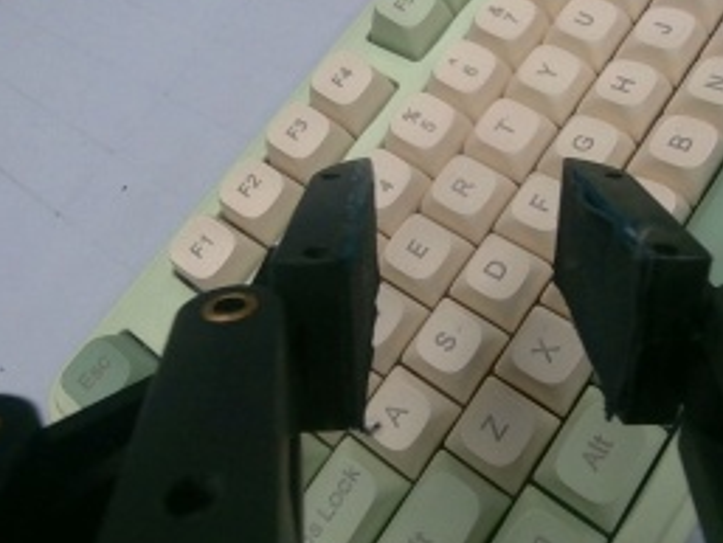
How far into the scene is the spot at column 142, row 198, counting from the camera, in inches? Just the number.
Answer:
8.9
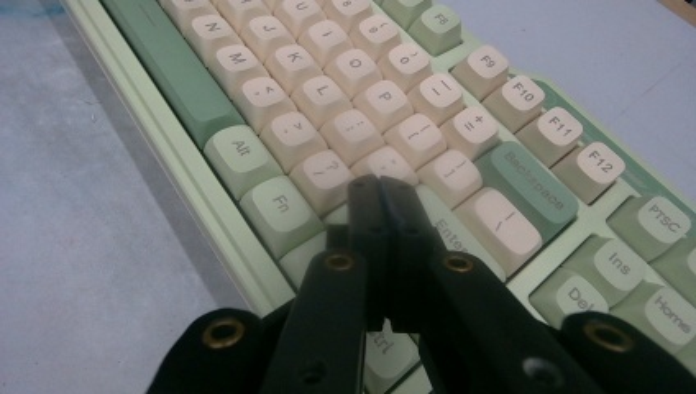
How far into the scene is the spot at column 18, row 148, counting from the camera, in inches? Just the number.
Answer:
5.1
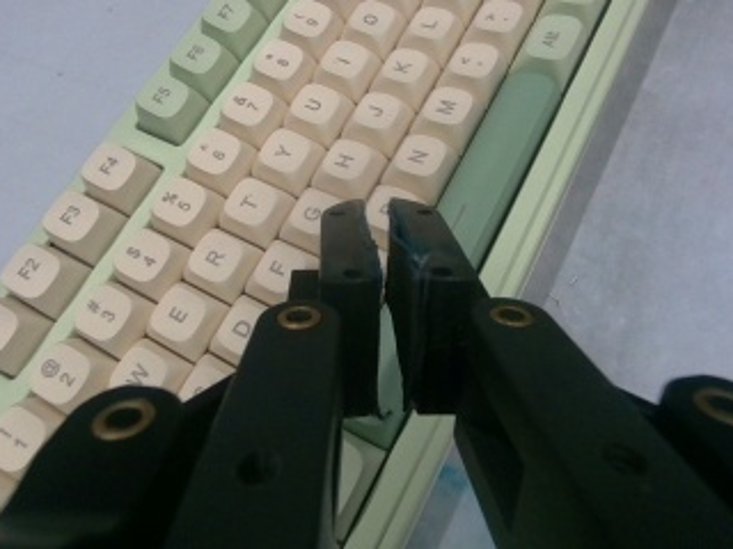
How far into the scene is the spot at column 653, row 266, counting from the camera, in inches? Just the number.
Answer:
5.9
